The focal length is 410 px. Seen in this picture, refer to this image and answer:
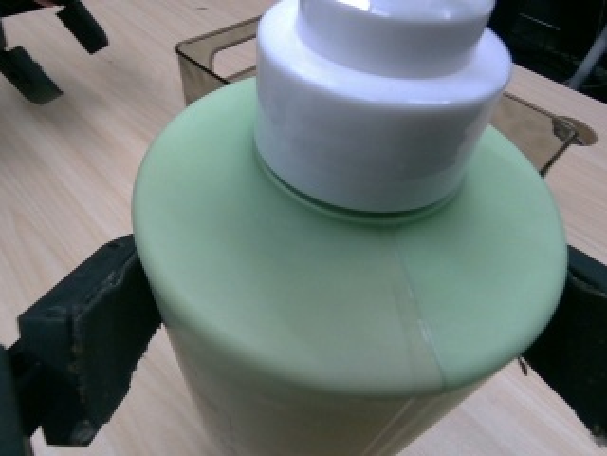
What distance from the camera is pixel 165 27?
0.49 m

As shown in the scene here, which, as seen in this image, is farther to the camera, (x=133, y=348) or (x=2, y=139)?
(x=2, y=139)

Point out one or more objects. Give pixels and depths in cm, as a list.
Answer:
- bottle (340, 285): 5.8 cm

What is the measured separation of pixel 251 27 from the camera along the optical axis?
351 millimetres

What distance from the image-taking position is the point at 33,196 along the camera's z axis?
30.1cm

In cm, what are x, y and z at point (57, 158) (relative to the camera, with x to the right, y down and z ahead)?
(-20.0, -5.6, 32.9)

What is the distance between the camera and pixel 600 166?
0.39 meters

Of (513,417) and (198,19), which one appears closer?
(513,417)

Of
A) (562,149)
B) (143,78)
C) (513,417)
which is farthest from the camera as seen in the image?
(143,78)

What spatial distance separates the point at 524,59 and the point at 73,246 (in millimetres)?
2268

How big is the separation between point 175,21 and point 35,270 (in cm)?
36.9

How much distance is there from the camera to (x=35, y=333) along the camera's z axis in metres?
0.06

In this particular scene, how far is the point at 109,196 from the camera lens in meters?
0.31

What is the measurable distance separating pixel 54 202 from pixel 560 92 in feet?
1.72

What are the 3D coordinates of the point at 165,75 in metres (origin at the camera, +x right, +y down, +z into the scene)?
(-0.143, -0.159, 0.424)

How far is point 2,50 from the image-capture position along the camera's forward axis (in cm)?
26.8

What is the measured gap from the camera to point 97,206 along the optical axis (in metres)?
0.30

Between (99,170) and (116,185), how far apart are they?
24 mm
